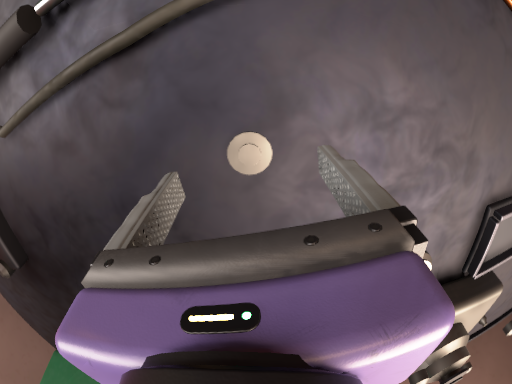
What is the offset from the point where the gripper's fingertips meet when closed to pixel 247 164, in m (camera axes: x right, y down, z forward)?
(-0.002, -0.011, 0.047)

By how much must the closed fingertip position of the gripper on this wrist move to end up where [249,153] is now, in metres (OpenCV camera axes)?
(0.000, -0.021, 0.041)

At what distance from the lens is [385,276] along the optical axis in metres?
0.05

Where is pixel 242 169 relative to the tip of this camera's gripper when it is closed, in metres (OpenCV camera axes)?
(-0.007, -0.007, 0.052)

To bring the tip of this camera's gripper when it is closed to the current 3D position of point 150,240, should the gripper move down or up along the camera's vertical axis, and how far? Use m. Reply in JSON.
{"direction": "down", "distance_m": 0.043}

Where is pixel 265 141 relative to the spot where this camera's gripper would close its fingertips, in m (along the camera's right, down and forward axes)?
(0.015, -0.033, 0.039)

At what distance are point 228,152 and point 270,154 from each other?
0.04 metres

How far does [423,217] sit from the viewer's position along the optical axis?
27.4cm

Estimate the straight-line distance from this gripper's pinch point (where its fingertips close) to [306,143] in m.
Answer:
0.08

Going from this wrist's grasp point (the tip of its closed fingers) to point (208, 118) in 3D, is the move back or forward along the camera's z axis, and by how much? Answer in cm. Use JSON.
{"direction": "forward", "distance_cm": 3.1}

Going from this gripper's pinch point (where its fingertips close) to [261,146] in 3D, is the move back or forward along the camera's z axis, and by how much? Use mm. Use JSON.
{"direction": "forward", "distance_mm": 41}

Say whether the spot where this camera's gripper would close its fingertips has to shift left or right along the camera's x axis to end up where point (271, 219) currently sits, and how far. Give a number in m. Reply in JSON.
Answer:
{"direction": "right", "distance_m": 0.024}

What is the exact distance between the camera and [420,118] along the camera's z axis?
21.3cm

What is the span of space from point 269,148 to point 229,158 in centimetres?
4.0

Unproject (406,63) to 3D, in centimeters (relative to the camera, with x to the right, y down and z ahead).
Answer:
(15.4, -13.2, 18.6)

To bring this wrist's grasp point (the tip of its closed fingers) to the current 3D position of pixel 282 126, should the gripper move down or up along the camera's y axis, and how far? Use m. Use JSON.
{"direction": "up", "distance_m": 0.047}

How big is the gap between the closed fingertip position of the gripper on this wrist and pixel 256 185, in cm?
6.5

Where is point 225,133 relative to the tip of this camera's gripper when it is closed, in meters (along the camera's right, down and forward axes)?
(-0.023, -0.040, 0.038)

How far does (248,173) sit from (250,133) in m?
0.04

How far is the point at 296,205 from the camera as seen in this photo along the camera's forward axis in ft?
0.85
